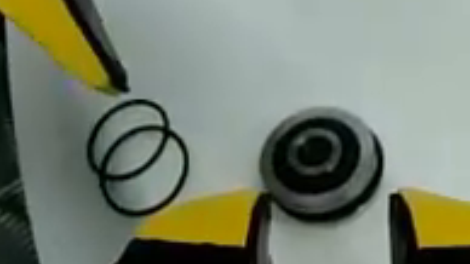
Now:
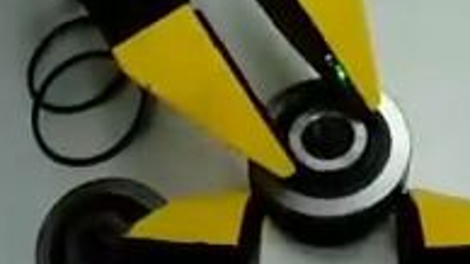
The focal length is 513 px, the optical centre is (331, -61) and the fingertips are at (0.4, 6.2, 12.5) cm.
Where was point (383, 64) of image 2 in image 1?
[355, 82]
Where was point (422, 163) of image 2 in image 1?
[404, 167]
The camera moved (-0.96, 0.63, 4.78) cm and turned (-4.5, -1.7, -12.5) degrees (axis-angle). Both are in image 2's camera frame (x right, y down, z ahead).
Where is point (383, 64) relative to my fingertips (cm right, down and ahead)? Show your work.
Same point in image 1: (355, 82)
Lens distortion: too large to triangulate
Estimated depth ≈ 16.1 cm
Right of the camera = (x − centre x) × depth ÷ focal length = (383 − 331) × 16.1 ÷ 513 = 1.6 cm
Down from the camera = (y − centre y) × depth ÷ focal length = (64 − (-61)) × 16.1 ÷ 513 = 3.9 cm
From the fingertips = (right, down, depth) − fingertips = (1.6, 3.9, 16.1) − (0.4, 6.2, 12.5) = (1.2, -2.3, 3.6) cm
Would closing now pinch that exact spot? no
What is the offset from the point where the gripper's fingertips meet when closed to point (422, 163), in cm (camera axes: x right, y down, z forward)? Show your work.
Same point in image 1: (404, 167)
Lens distortion: too large to triangulate
Estimated depth ≈ 13.3 cm
Right of the camera ≈ 2.6 cm
Down from the camera ≈ 6.3 cm
From the fingertips = (right, down, depth) − fingertips = (2.6, 6.3, 13.3) − (0.4, 6.2, 12.5) = (2.2, 0.1, 0.8) cm
Would closing now pinch that exact spot? maybe
